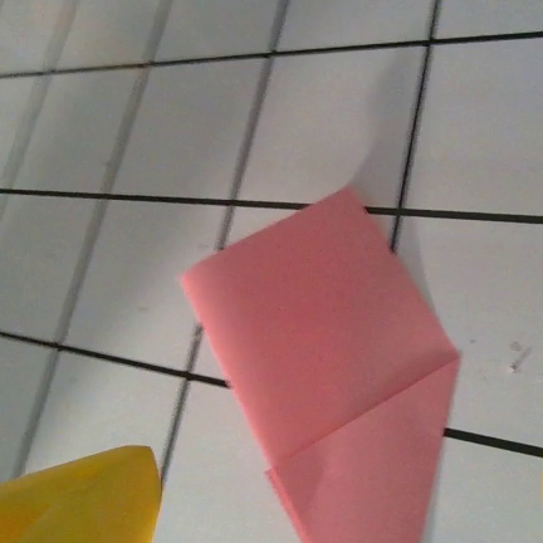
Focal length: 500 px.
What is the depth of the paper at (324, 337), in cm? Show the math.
Actual size ≈ 15.4 cm
Edge pixels: (269, 228), (422, 532)
Size in the image = √((422 - 269)² + (532 - 228)²) = 340 px
Depth = focal length × actual size / size in the image = 500 × 15.4 / 340 = 22.6 cm
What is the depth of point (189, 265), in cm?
28.5
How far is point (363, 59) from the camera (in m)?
0.281
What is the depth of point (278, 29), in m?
0.311
